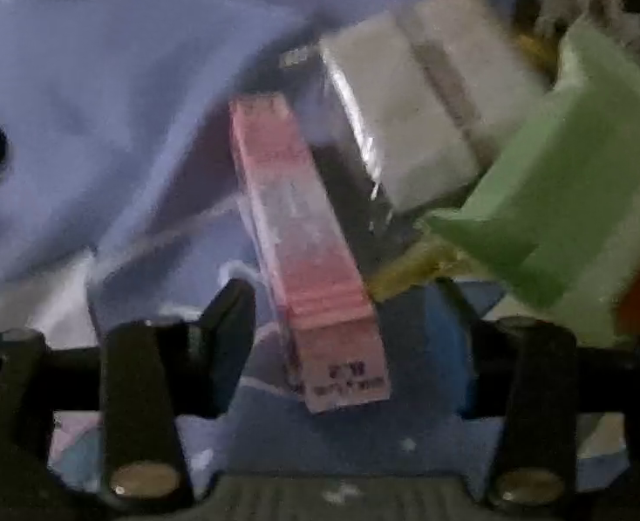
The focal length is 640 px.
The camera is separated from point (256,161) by 201 mm.
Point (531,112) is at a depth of 183 mm.
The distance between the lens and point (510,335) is 99 mm.
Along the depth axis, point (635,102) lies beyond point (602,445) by 24 mm.
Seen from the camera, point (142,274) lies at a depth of 198 mm.
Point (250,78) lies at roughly 272 mm from the camera.
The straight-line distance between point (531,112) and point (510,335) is 106 mm.
